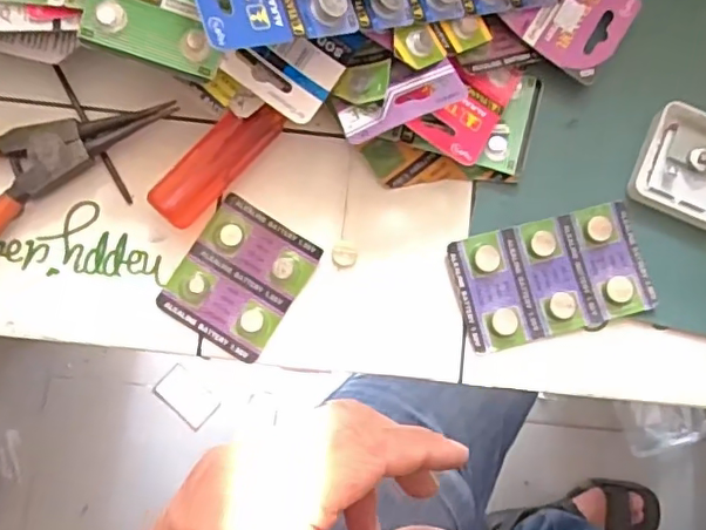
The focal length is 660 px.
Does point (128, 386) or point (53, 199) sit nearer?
point (53, 199)

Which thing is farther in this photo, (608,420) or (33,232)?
(608,420)

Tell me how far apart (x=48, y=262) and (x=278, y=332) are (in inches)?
4.06

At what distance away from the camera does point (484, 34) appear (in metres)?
0.28

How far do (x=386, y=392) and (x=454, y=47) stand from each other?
10.88 inches

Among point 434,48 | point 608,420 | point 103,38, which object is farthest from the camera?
point 608,420

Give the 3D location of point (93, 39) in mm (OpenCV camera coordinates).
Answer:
(-96, -83, 244)

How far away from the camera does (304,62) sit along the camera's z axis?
0.27m

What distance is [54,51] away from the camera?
275mm

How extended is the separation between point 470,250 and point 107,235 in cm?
15.8

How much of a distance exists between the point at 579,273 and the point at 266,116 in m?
0.15

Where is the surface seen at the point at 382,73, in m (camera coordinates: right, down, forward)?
(0.012, -0.077, 0.267)

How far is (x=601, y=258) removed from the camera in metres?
0.29

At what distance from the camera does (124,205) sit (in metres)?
0.29

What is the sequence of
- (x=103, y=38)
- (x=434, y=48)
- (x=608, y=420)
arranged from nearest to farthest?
(x=103, y=38) → (x=434, y=48) → (x=608, y=420)

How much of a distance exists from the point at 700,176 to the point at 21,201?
0.30 metres

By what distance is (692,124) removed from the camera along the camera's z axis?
0.30 metres

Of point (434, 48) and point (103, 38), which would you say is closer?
point (103, 38)

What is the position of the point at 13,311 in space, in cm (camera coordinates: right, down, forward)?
(-14.3, 2.0, 28.0)

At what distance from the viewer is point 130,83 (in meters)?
0.30

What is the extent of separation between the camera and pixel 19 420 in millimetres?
970

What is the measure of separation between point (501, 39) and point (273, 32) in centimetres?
10.9

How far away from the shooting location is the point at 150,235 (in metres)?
0.29
